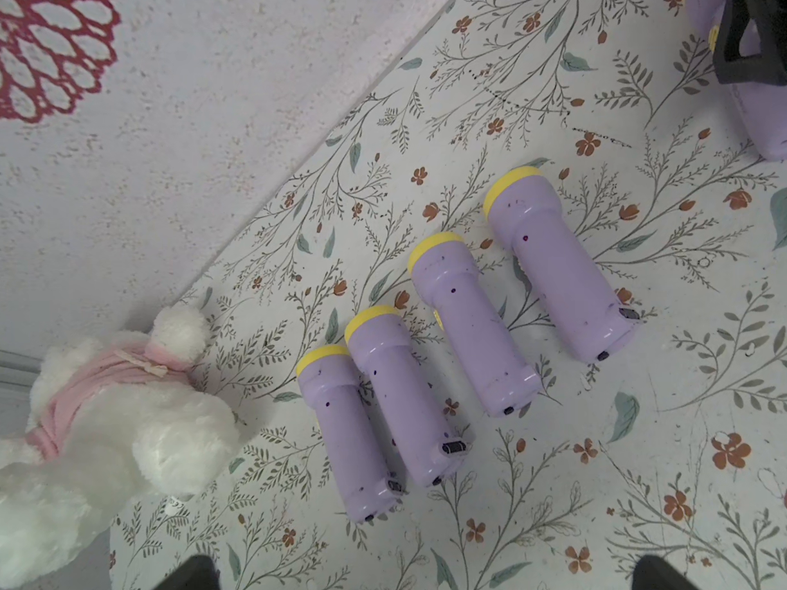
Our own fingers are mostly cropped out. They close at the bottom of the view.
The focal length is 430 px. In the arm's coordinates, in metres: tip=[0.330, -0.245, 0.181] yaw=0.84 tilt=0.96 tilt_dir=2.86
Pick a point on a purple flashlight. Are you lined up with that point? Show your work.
Purple flashlight: pixel (523, 209)
Where the gripper would land if it went straight down: (600, 534)
Gap right in the image ~ -0.013 m
Gap up in the image ~ 0.174 m
Image right, in the arm's axes = (cos(yaw), sin(yaw)) = (cos(0.84), sin(0.84)) = (0.667, 0.745)
Image up, in the arm's axes = (-sin(yaw), cos(yaw)) = (-0.745, 0.667)
Move = gap right * image right + gap up * image up = -0.013 * (0.667, 0.745) + 0.174 * (-0.745, 0.667) = (-0.138, 0.106) m
Goal = tip + move = (0.330, -0.245) + (-0.138, 0.106) = (0.192, -0.139) m
Distance to move = sqrt((-0.138)**2 + 0.106**2) = 0.174 m
Lined up (within 0.02 m)? 0.174 >= 0.02, so no
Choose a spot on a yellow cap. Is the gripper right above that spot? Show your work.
Yellow cap: pixel (377, 311)
Where the gripper would land if it went straight down: (600, 534)
Gap right in the image ~ -0.127 m
Gap up in the image ~ 0.137 m
Image right, in the arm's axes = (cos(yaw), sin(yaw)) = (cos(0.84), sin(0.84)) = (0.667, 0.745)
Image up, in the arm's axes = (-sin(yaw), cos(yaw)) = (-0.745, 0.667)
Move = gap right * image right + gap up * image up = -0.127 * (0.667, 0.745) + 0.137 * (-0.745, 0.667) = (-0.187, -0.003) m
Goal = tip + move = (0.330, -0.245) + (-0.187, -0.003) = (0.143, -0.248) m
Distance to move = sqrt((-0.187)**2 + (-0.003)**2) = 0.187 m
Lined up (within 0.02 m)? 0.187 >= 0.02, so no
